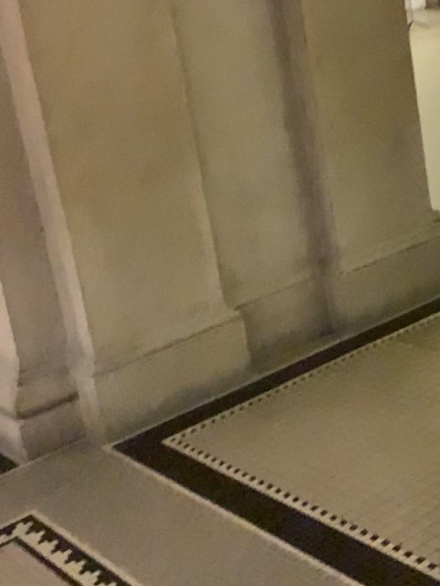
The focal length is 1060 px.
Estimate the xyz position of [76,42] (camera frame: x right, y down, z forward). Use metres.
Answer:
(-0.45, -0.78, 3.30)

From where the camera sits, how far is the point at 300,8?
3.82 meters

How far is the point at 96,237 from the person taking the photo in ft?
11.3

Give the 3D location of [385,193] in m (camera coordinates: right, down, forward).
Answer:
(0.66, -0.40, 4.18)

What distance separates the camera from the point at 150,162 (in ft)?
11.6

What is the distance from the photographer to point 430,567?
2.47 metres

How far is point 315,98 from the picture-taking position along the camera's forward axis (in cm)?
393

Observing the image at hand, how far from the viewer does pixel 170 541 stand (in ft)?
9.37

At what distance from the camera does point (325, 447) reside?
10.5 feet

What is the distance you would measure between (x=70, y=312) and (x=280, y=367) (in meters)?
0.85

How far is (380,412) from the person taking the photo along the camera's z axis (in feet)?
11.0

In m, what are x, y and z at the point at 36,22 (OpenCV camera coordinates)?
(-0.56, -0.83, 3.25)

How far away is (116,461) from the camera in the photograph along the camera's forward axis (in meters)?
3.39
